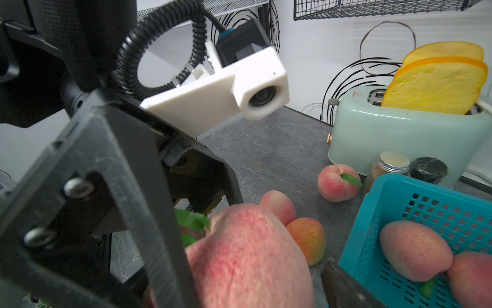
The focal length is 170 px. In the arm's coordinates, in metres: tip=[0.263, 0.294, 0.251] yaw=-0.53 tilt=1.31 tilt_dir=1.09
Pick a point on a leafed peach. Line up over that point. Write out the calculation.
Leafed peach: pixel (337, 182)
Where the gripper would land: (241, 251)
Offset right in the image ~ 0.153 m
Offset up in the image ~ 0.182 m
Image right, in the arm's axes = (cos(yaw), sin(yaw)) = (cos(-0.53), sin(-0.53)) = (0.863, -0.506)
Image up, in the arm's axes = (-sin(yaw), cos(yaw)) = (0.506, 0.863)
Move = offset right * image right + offset up * image up = 0.153 * (0.863, -0.506) + 0.182 * (0.506, 0.863) = (0.224, 0.080) m
Target = tip + move = (0.263, 0.294) + (0.224, 0.080) = (0.487, 0.374) m
Distance to move = sqrt(0.224**2 + 0.080**2) = 0.238 m
Lined up before moving (within 0.02 m)? 0.238 >= 0.02, so no
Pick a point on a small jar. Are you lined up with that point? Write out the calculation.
Small jar: pixel (390, 164)
Where the gripper would land: (241, 251)
Offset right in the image ~ 0.225 m
Offset up in the image ~ 0.166 m
Image right, in the arm's axes = (cos(yaw), sin(yaw)) = (cos(-0.53), sin(-0.53)) = (0.863, -0.506)
Image up, in the arm's axes = (-sin(yaw), cos(yaw)) = (0.506, 0.863)
Move = offset right * image right + offset up * image up = 0.225 * (0.863, -0.506) + 0.166 * (0.506, 0.863) = (0.278, 0.029) m
Target = tip + move = (0.263, 0.294) + (0.278, 0.029) = (0.541, 0.323) m
Distance to move = sqrt(0.278**2 + 0.029**2) = 0.280 m
Lined up (within 0.02 m)? 0.280 >= 0.02, so no
